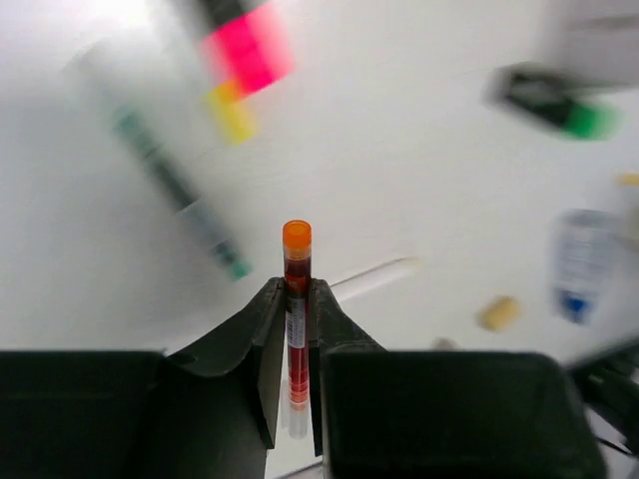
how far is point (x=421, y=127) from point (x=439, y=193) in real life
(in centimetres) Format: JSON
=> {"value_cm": 5.4}
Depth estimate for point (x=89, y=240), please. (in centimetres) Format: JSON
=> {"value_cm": 20.9}
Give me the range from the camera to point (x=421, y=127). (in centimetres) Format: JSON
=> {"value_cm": 25.3}
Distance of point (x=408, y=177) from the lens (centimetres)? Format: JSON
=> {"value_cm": 26.6}
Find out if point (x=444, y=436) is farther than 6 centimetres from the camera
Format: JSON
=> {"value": false}
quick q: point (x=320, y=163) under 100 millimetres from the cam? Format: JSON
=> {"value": false}
